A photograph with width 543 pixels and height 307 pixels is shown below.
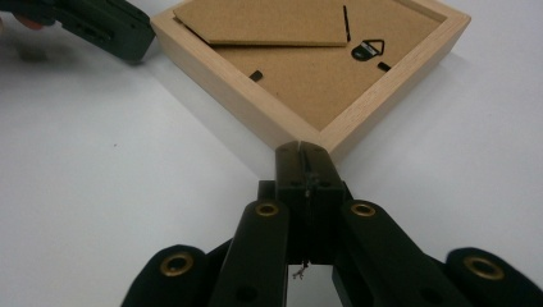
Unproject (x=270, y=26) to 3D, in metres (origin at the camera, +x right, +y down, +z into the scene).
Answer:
(0.000, -0.065, 0.142)

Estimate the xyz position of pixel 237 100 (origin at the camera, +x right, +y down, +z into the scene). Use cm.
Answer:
(-1.6, -2.5, 12.9)

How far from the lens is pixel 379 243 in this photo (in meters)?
0.057

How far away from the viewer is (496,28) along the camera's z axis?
7.30 inches

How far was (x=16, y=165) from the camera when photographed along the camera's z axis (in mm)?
138

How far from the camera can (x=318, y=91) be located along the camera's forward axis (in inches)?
4.89

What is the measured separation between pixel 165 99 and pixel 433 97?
15.2cm

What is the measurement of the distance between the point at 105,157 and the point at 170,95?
0.159ft

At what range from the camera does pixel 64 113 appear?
0.154 metres

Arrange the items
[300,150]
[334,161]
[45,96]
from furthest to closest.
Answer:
[45,96], [334,161], [300,150]

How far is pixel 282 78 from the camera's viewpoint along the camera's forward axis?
5.08 inches

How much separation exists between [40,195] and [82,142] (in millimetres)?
31

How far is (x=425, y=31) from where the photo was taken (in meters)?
0.143

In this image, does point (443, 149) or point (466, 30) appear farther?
point (466, 30)

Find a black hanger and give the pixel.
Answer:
[366,50]

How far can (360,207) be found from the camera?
71 mm

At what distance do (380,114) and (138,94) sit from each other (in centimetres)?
13.3

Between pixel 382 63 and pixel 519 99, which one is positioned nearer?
pixel 382 63
